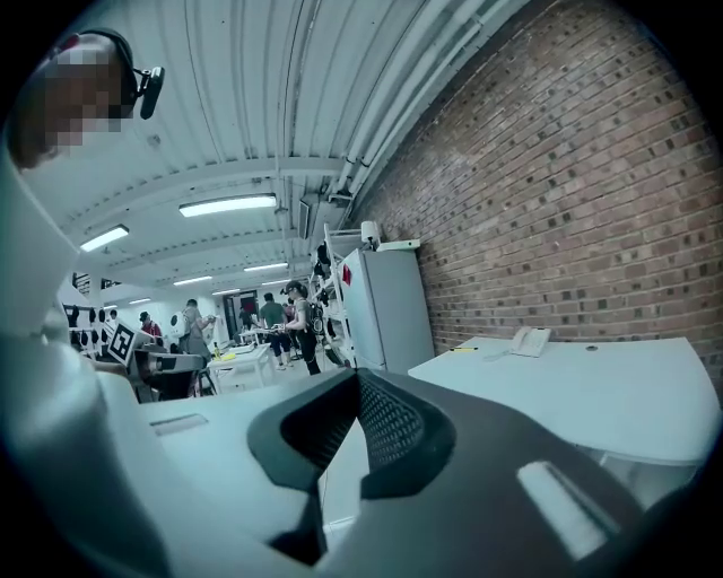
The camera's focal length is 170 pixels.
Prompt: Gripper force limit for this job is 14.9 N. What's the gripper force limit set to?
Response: 14.9 N

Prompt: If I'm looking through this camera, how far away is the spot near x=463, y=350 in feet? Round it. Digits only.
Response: 3

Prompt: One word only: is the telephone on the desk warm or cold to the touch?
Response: Unknown

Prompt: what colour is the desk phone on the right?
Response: White

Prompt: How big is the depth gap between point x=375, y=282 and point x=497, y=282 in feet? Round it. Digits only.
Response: 1

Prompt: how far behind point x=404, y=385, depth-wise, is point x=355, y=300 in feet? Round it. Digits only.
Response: 4

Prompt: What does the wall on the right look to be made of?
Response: It looks to be made of bricks.

